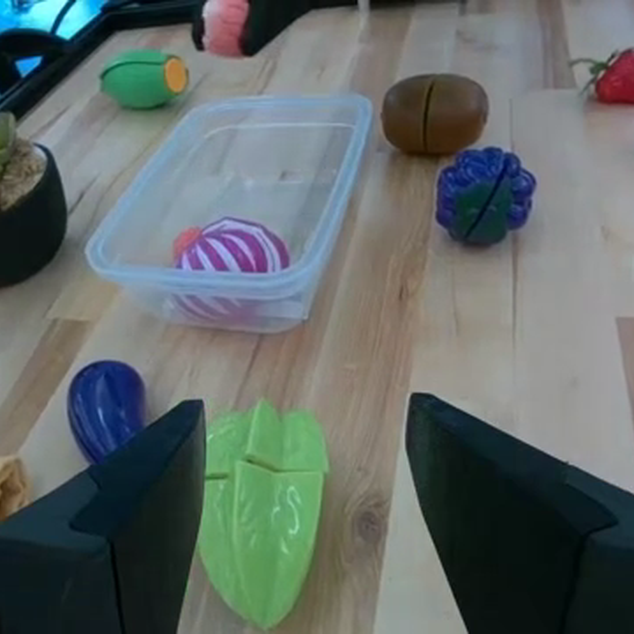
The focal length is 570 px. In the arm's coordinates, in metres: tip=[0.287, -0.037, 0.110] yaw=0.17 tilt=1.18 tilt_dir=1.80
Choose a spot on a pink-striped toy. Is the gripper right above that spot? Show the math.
Pink-striped toy: at (231, 247)
Going straight down, the gripper lands: below the image
Gap right in the image ≈ -0.029 m
Gap up in the image ≈ 0.166 m
Image right, in the arm's axes = (cos(yaw), sin(yaw)) = (cos(0.17), sin(0.17)) = (0.986, 0.169)
Image up, in the arm's axes = (-sin(yaw), cos(yaw)) = (-0.169, 0.986)
Move = gap right * image right + gap up * image up = -0.029 * (0.986, 0.169) + 0.166 * (-0.169, 0.986) = (-0.057, 0.159) m
New position = tip + move = (0.287, -0.037) + (-0.057, 0.159) = (0.230, 0.122) m
Length of the move = sqrt((-0.057)^2 + 0.159^2) = 0.169 m
Lined up (within 0.02 m)? 0.169 >= 0.02, so no
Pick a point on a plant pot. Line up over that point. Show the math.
Plant pot: at (0, 249)
Going straight down, the gripper lands: below the image
Gap right in the image ≈ -0.172 m
Gap up in the image ≈ 0.211 m
Image right, in the arm's axes = (cos(yaw), sin(yaw)) = (cos(0.17), sin(0.17)) = (0.986, 0.169)
Image up, in the arm's axes = (-sin(yaw), cos(yaw)) = (-0.169, 0.986)
Move = gap right * image right + gap up * image up = -0.172 * (0.986, 0.169) + 0.211 * (-0.169, 0.986) = (-0.205, 0.179) m
New position = tip + move = (0.287, -0.037) + (-0.205, 0.179) = (0.082, 0.142) m
Length of the move = sqrt((-0.205)^2 + 0.179^2) = 0.272 m
Lined up before moving (within 0.02 m)? 0.272 >= 0.02, so no
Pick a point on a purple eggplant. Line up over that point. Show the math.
Purple eggplant: at (106, 388)
Going straight down, the gripper lands: below the image
Gap right in the image ≈ -0.088 m
Gap up in the image ≈ 0.098 m
Image right, in the arm's axes = (cos(yaw), sin(yaw)) = (cos(0.17), sin(0.17)) = (0.986, 0.169)
Image up, in the arm's axes = (-sin(yaw), cos(yaw)) = (-0.169, 0.986)
Move = gap right * image right + gap up * image up = -0.088 * (0.986, 0.169) + 0.098 * (-0.169, 0.986) = (-0.103, 0.082) m
New position = tip + move = (0.287, -0.037) + (-0.103, 0.082) = (0.184, 0.045) m
Length of the move = sqrt((-0.103)^2 + 0.082^2) = 0.132 m
Lined up before moving (within 0.02 m)? 0.132 >= 0.02, so no
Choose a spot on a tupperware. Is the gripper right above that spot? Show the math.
Tupperware: at (258, 157)
Going straight down, the gripper lands: below the image
Gap right in the image ≈ -0.018 m
Gap up in the image ≈ 0.299 m
Image right, in the arm's axes = (cos(yaw), sin(yaw)) = (cos(0.17), sin(0.17)) = (0.986, 0.169)
Image up, in the arm's axes = (-sin(yaw), cos(yaw)) = (-0.169, 0.986)
Move = gap right * image right + gap up * image up = -0.018 * (0.986, 0.169) + 0.299 * (-0.169, 0.986) = (-0.068, 0.292) m
New position = tip + move = (0.287, -0.037) + (-0.068, 0.292) = (0.219, 0.255) m
Length of the move = sqrt((-0.068)^2 + 0.292^2) = 0.300 m
Lined up (within 0.02 m)? 0.300 >= 0.02, so no
